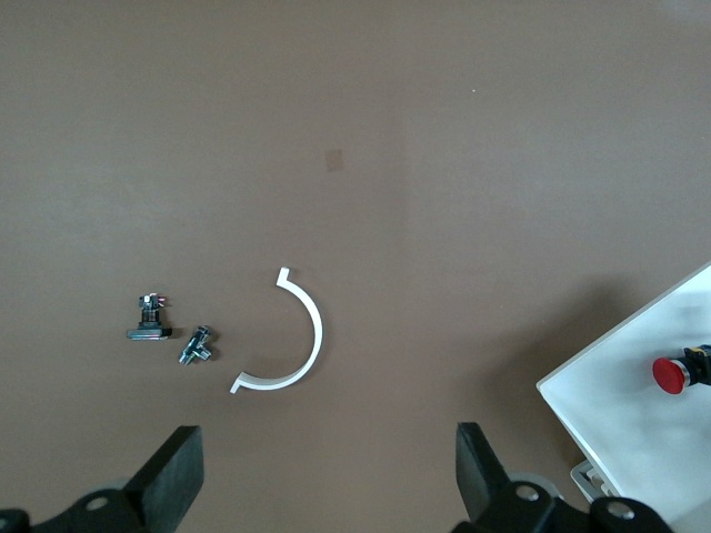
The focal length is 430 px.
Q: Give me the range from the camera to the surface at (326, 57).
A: 0.590 m.
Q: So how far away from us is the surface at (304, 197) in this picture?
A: 0.606 m.
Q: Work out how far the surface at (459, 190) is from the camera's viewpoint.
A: 0.600 m.
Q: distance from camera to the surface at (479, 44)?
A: 0.584 m.
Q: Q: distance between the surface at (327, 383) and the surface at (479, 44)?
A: 0.519 m.
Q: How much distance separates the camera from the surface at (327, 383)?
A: 0.625 m.
